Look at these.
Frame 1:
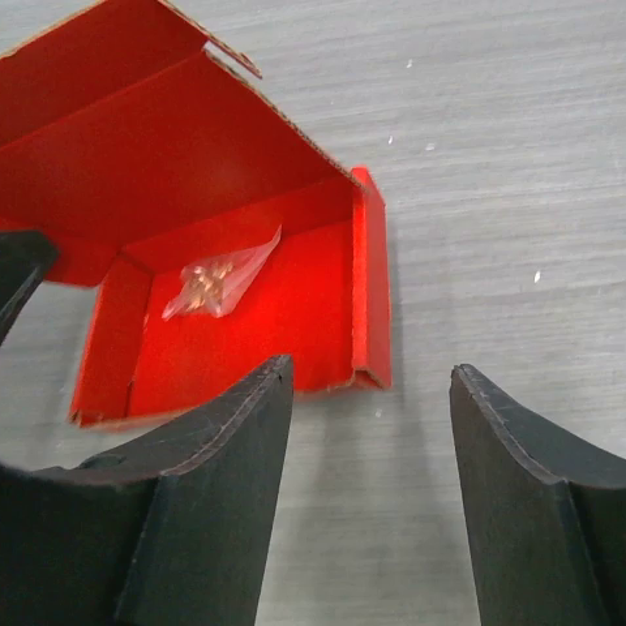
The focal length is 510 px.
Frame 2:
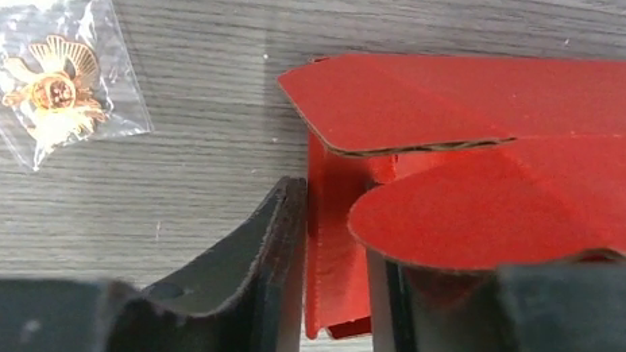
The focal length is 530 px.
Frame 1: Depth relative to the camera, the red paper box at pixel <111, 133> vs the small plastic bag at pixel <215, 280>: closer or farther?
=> closer
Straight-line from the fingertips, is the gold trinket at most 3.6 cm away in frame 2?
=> no
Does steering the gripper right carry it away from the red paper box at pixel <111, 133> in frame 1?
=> yes
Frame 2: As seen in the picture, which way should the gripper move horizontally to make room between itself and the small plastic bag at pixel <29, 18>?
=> right
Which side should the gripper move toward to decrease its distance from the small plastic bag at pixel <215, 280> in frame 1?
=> left
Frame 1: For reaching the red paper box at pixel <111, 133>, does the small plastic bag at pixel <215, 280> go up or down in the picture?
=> up
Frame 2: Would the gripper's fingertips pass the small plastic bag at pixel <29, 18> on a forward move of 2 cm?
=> no
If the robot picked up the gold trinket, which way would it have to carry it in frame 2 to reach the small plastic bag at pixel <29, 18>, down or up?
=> up
